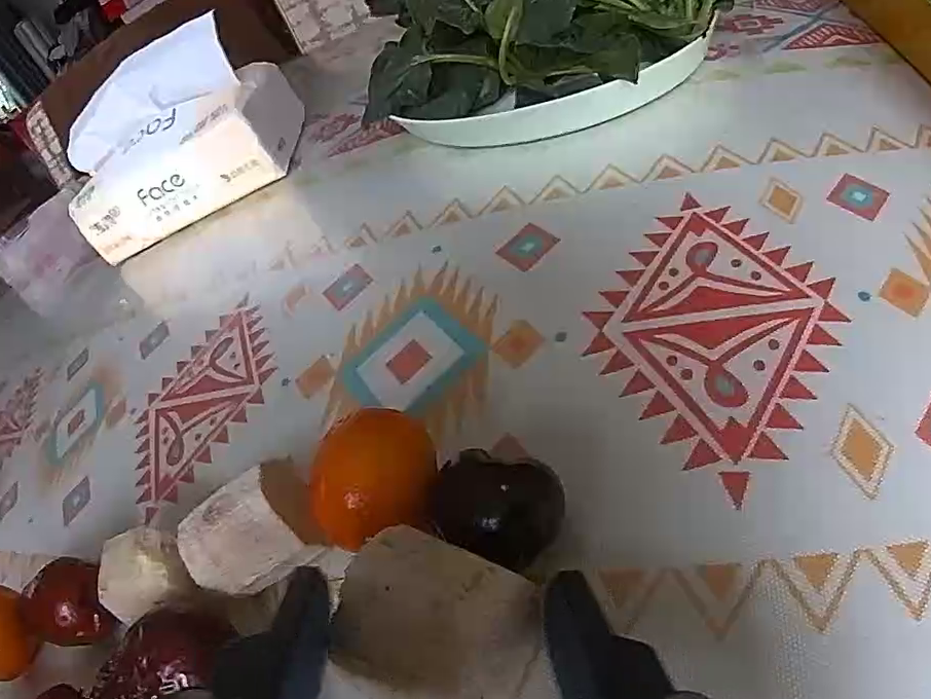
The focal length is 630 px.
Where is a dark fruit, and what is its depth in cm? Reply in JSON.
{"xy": [506, 505], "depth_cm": 12.3}
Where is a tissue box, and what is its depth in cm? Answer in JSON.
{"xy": [177, 166], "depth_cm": 31.0}
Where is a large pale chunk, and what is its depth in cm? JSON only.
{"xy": [439, 644], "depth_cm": 10.3}
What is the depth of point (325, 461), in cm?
14.1
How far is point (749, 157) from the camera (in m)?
0.19
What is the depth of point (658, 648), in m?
0.11
